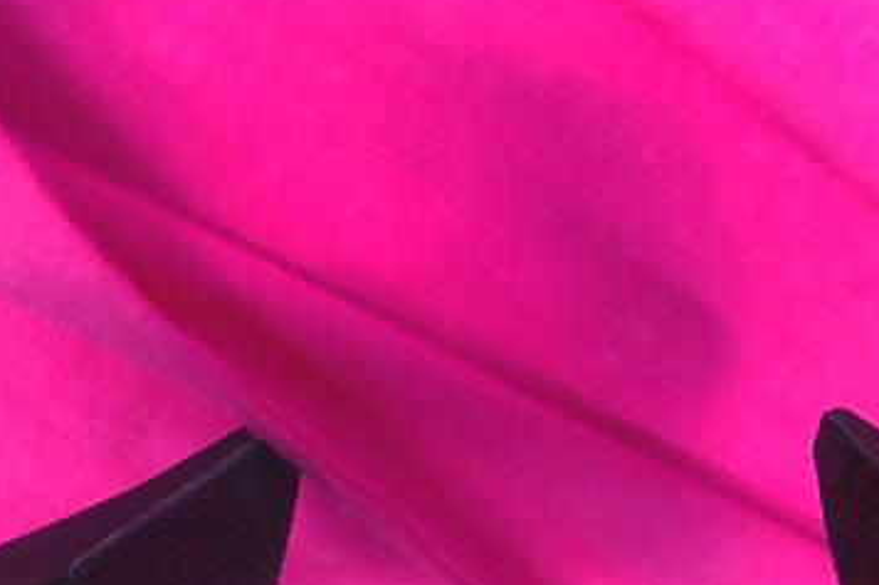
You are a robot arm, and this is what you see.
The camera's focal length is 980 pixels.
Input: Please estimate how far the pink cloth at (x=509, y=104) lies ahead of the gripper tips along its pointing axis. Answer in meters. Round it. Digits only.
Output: 0.04
